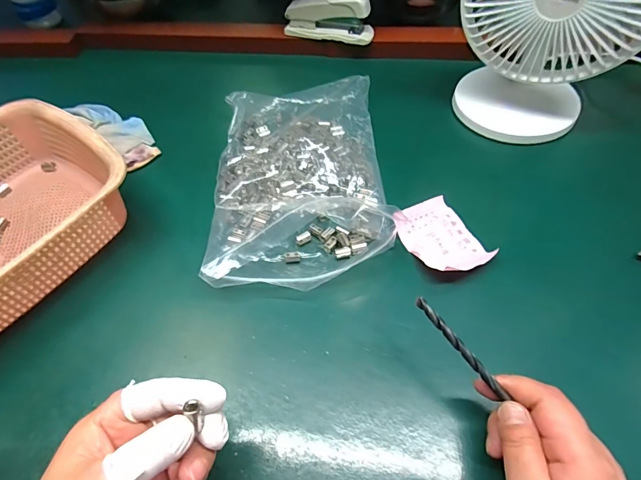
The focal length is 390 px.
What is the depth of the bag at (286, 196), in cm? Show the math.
Edge pixels: (299, 90), (299, 290)
True size: about 21.6 cm
Size in pixels = 290 - 90 = 200 px
Distance = focal length * true size / size in pixels = 390 * 21.6 / 200 = 42.1 cm
